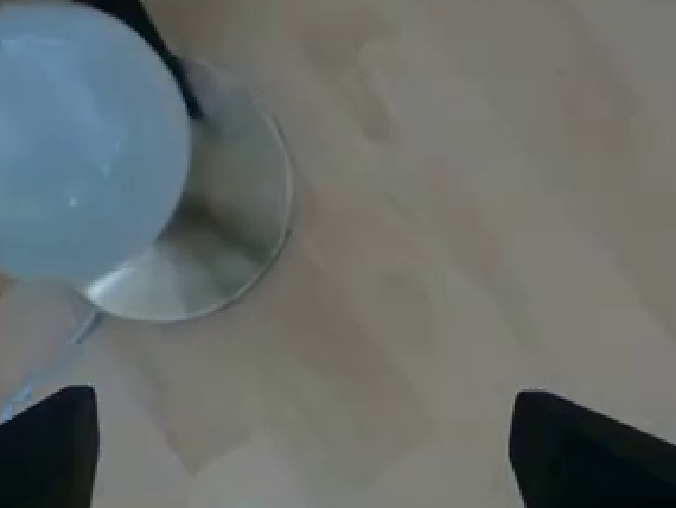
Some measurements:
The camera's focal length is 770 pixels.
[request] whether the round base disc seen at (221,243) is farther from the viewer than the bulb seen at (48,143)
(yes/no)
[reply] Yes
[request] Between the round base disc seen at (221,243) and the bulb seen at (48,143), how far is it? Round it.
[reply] About 6in
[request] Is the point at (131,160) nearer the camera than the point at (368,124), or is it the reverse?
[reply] The point at (131,160)
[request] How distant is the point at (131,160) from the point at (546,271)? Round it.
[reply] About 8in
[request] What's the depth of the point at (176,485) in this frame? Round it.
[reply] About 12in
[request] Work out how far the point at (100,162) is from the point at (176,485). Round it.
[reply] About 7in
